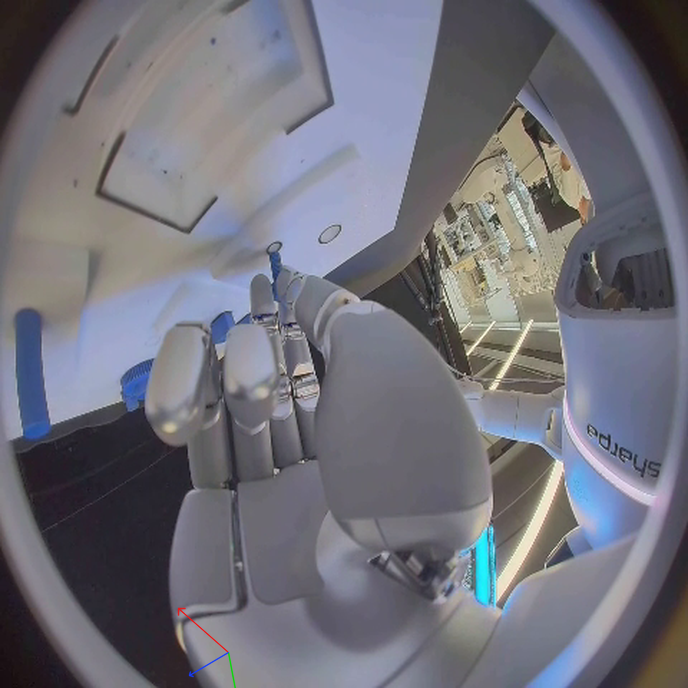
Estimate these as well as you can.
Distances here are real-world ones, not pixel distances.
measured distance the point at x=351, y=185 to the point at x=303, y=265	83 mm.
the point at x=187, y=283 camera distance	102 mm.
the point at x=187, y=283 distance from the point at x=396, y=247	337 mm.
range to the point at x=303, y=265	184 mm.
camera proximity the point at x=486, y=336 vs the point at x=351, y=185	The point at x=351, y=185.
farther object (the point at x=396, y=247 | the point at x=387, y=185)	The point at x=396, y=247.
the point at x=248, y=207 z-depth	86 mm.
